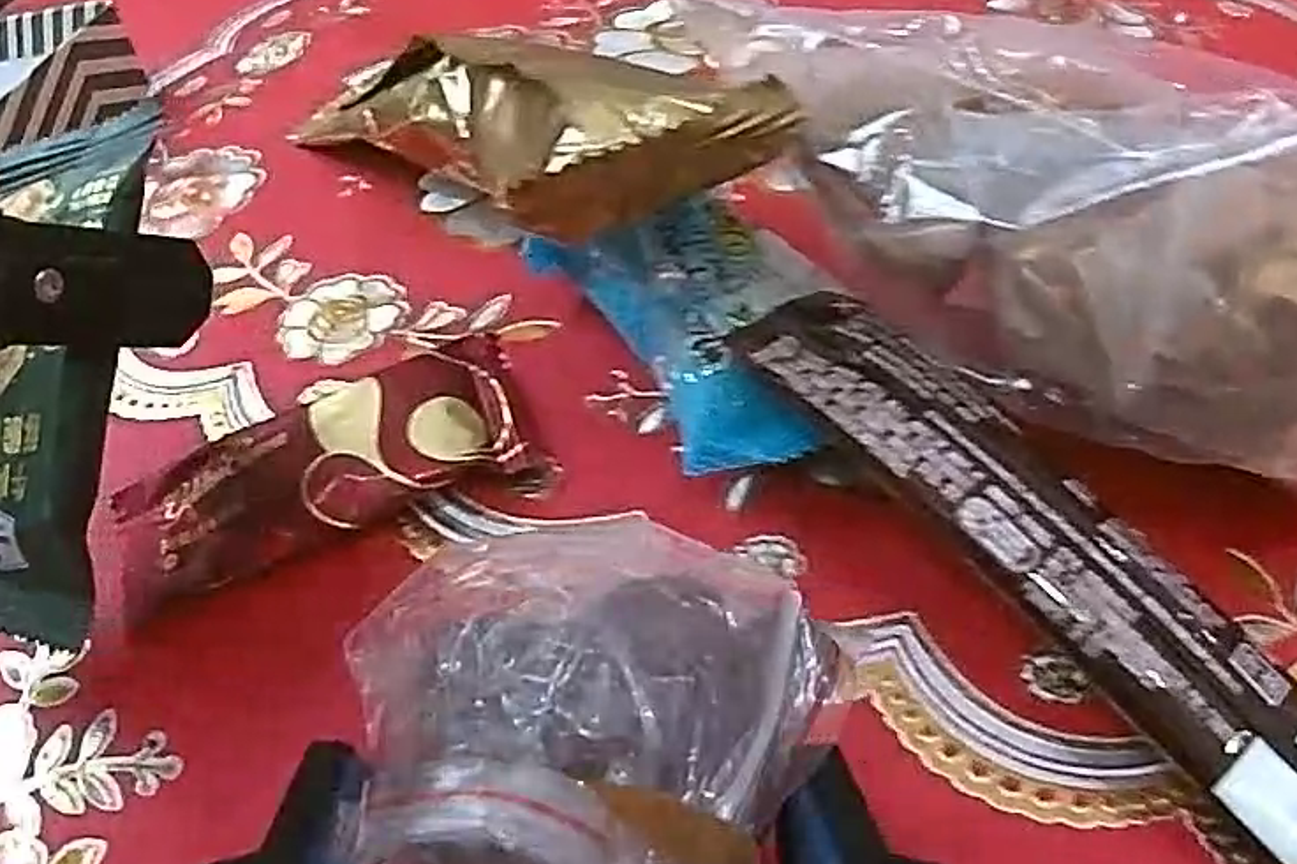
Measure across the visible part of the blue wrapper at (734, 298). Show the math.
Real span: about 3.3 cm
Edge pixels: (646, 365), (795, 252)
Apparent span = sqrt((795 - 646)^2 + (365 - 252)^2) = 187 px
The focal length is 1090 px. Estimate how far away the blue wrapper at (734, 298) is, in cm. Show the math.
Depth = focal length * real span / apparent span = 1090 * 3.3 / 187 = 19.2 cm
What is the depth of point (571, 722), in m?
0.11
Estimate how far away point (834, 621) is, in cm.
16.3
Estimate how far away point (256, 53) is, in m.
0.34
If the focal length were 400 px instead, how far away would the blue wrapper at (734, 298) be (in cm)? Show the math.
Depth = focal length * real span / apparent span = 400 * 3.3 / 187 = 7.1 cm
